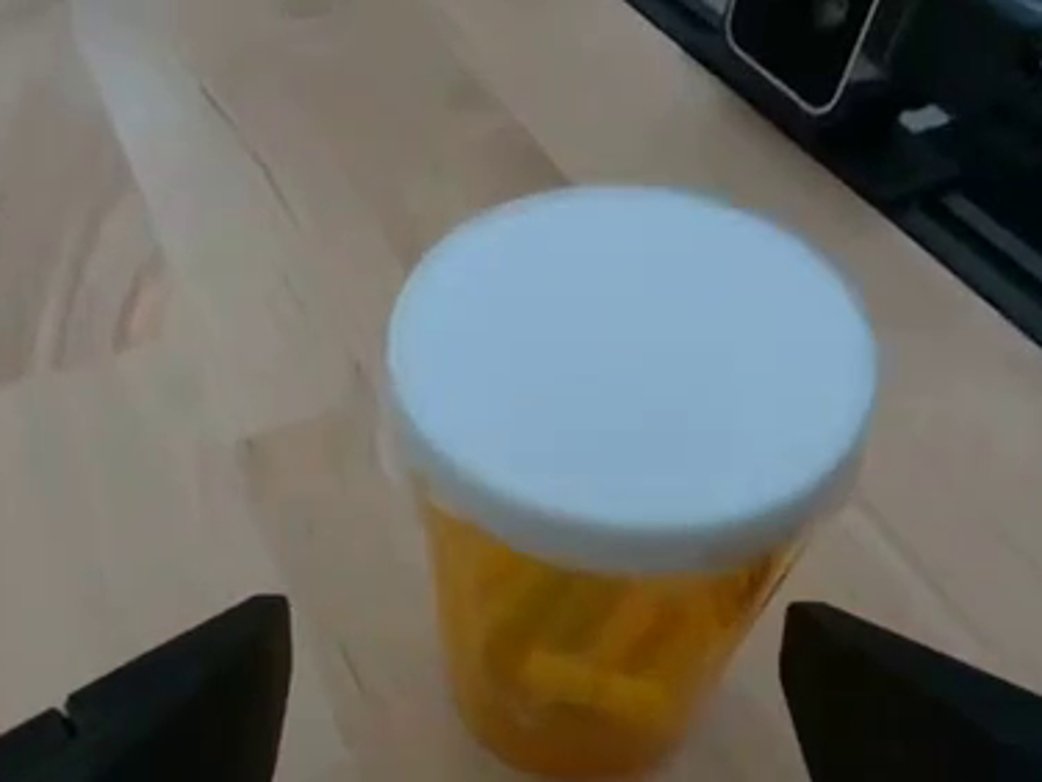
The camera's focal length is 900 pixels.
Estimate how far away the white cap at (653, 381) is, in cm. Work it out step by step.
True span: about 4.4 cm
Edge pixels: (392, 381), (874, 381)
Span in pixels = 874 - 392 = 482 px
Distance = focal length * true span / span in pixels = 900 * 4.4 / 482 = 8.2 cm
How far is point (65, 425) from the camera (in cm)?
17.0
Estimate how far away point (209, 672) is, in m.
0.08
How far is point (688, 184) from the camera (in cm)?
21.6
